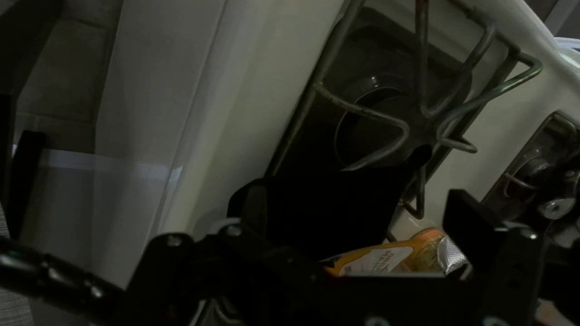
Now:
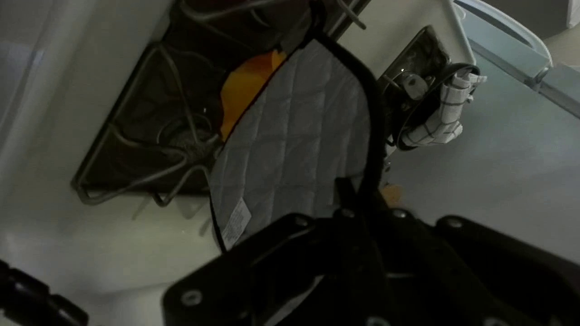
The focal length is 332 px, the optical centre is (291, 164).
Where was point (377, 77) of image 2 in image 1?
[499, 177]
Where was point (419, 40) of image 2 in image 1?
[547, 126]
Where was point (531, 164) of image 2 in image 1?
out of view
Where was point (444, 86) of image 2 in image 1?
out of view
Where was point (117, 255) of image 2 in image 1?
out of view
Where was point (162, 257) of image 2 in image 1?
out of view
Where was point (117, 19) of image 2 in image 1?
[212, 217]
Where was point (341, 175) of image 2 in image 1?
moved
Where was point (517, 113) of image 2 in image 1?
out of view
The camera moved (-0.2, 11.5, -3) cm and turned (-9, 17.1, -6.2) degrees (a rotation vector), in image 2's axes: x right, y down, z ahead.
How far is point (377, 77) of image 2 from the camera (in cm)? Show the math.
In image 1: (499, 177)
Lens distortion: small
Without the rotation = (499, 177) rotated by (9, -17.1, 6.2) degrees = (380, 141)
Shift in y = 141 - 77 = 64 px
Pixels from centre = 141 - 164 = -23 px
Depth = (focal length × move down - pixels from centre × move ahead) / shift = (332 × 11.5 - (-23) × (-3)) / 64 = (3818 - 69) / 64 = 3749 / 64 = 58.6 cm
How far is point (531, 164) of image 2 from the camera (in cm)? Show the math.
In image 1: out of view, so can't triangulate
Depth by eye ≈ 71.1 cm
